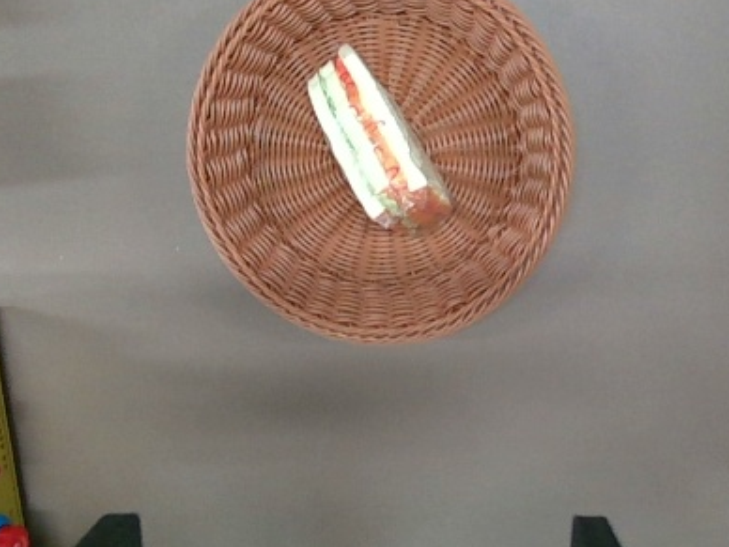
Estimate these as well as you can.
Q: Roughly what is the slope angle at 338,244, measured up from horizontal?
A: 6 degrees
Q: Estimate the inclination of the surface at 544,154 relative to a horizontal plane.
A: 59 degrees
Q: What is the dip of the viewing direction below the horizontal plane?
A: 76 degrees
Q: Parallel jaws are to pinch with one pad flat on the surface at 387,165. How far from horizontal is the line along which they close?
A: 49 degrees
